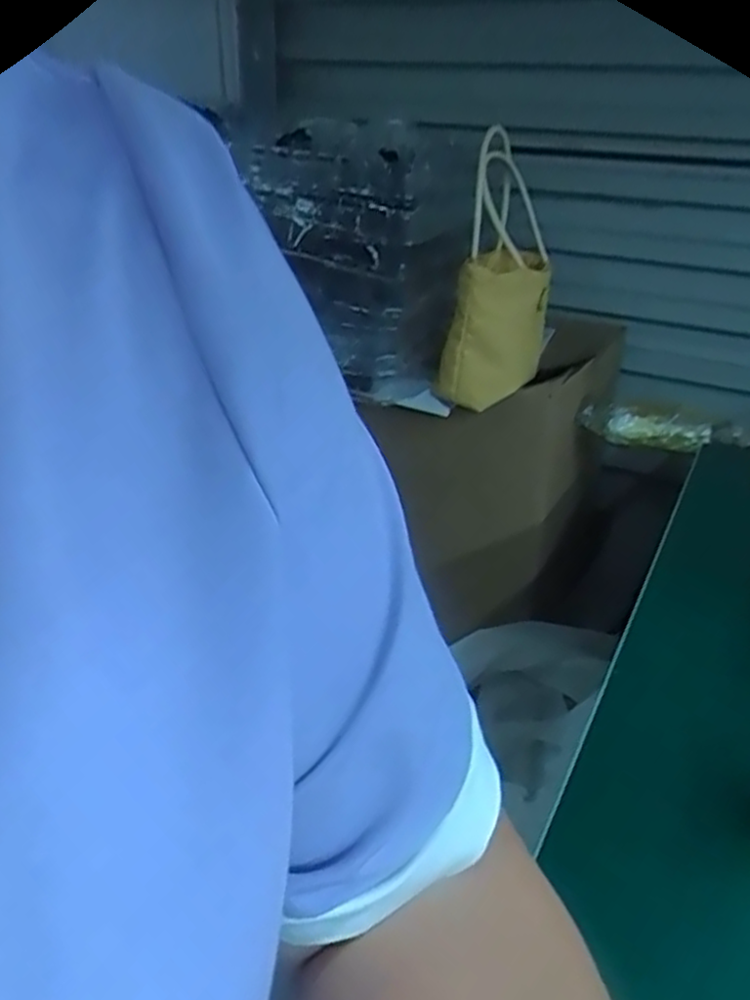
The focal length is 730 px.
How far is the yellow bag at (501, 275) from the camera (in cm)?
74.4
